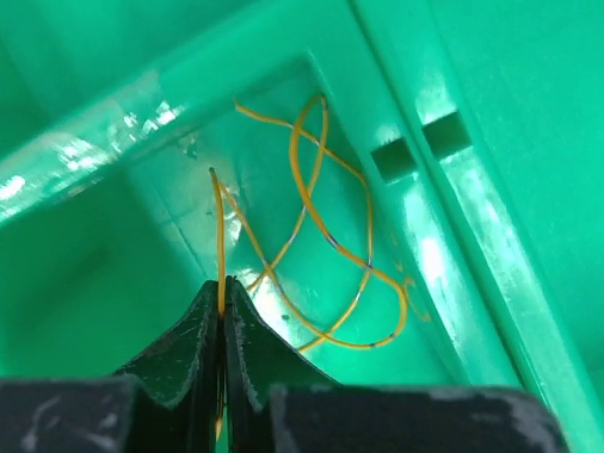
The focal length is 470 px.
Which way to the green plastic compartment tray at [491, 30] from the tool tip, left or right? Confirmed: right.
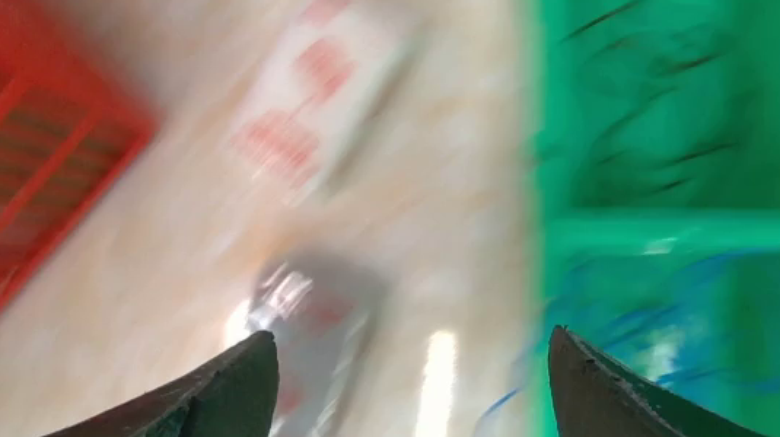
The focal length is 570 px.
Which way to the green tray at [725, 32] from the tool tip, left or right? Confirmed: right.
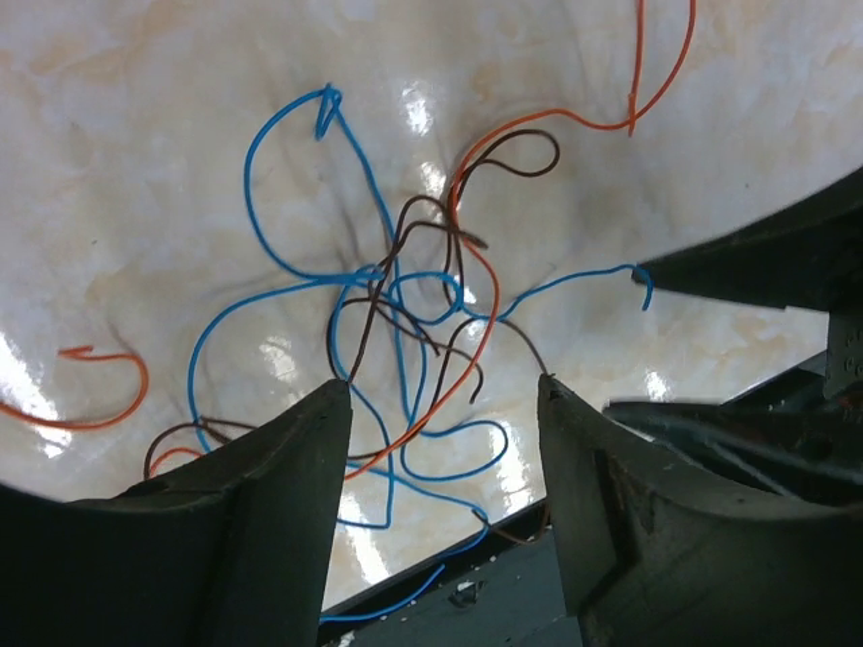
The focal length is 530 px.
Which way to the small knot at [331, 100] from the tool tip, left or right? Confirmed: left.
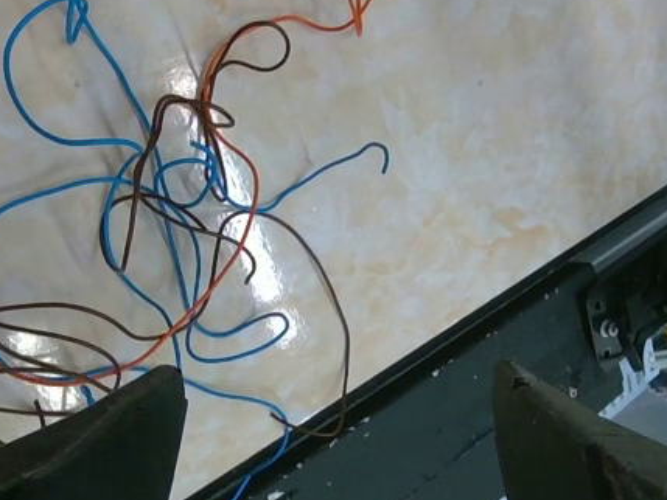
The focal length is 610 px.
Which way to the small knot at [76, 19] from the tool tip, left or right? Confirmed: left.
